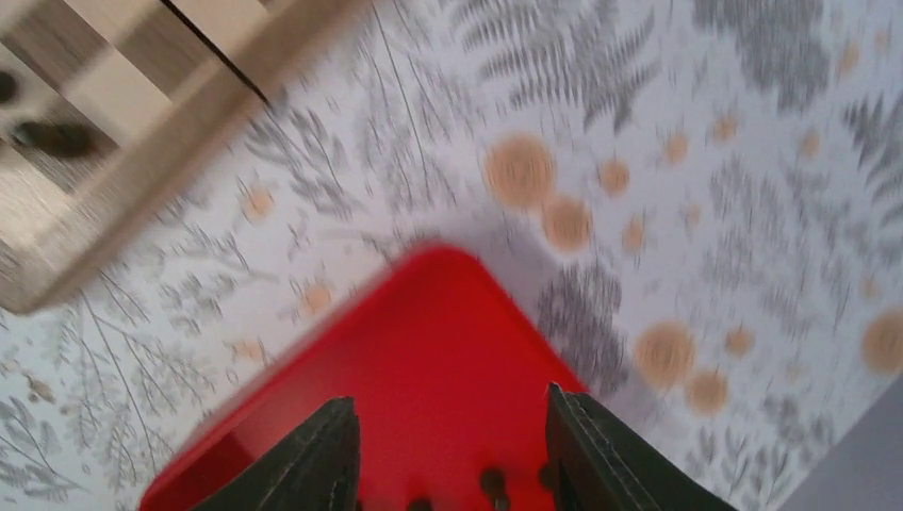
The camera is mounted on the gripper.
fingertips to the board near (120, 68): 8.3 inches
the floral cloth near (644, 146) left or right of hand: right
wrist-cam vertical offset from the gripper's centerline to the floral cloth: up by 0.7 inches
the red tray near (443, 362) left/right of gripper: left
sensor-to-floral cloth distance: 10.5 inches
